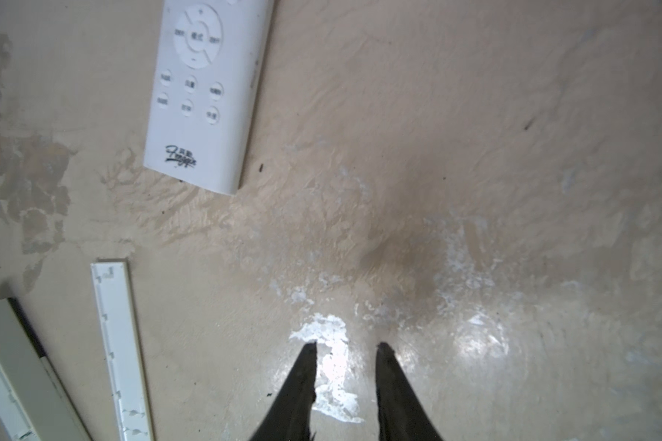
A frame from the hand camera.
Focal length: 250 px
Prompt: If this photo were printed and then turned round through a half circle, which side would the white remote control located at x=213, y=34 be on, left or right?
Response: right

Prompt: From the viewpoint of someone facing the lens, which side is the thin white strip located at x=110, y=273 on when compared to the white remote control located at x=213, y=34, right or left?
Response: right

Prompt: Gust hitting the thin white strip located at x=110, y=273 on its centre-facing side: would it move left or right in the photo?
Response: left

Prompt: After turning the picture upside down, would the thin white strip located at x=110, y=273 end up nearer the bottom edge than the white remote control located at x=213, y=34?
Response: no

